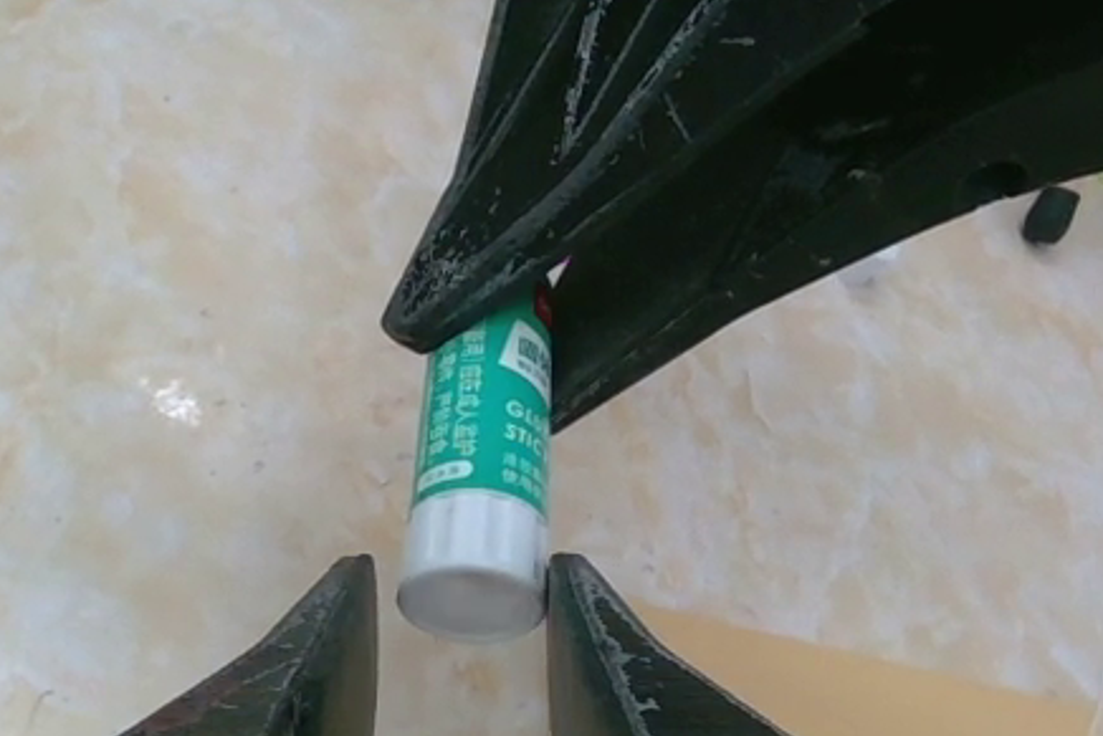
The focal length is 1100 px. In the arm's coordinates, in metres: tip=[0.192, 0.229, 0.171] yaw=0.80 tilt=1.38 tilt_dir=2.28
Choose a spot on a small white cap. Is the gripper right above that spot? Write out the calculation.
Small white cap: at (479, 534)
Going straight down, the gripper lands at: (462, 585)
Gap right in the picture: about -0.003 m
Gap up in the picture: about 0.001 m
Picture right, in the arm's axes = (cos(yaw), sin(yaw)) = (cos(0.80), sin(0.80)) = (0.697, 0.717)
Picture up, in the arm's axes = (-sin(yaw), cos(yaw)) = (-0.717, 0.697)
Move = gap right * picture right + gap up * picture up = -0.003 * (0.697, 0.717) + 0.001 * (-0.717, 0.697) = (-0.003, -0.001) m
New position = tip + move = (0.192, 0.229) + (-0.003, -0.001) = (0.189, 0.228) m
Length of the move = sqrt((-0.003)^2 + (-0.001)^2) = 0.003 m
Lined up (within 0.02 m)? 0.003 < 0.02, so yes
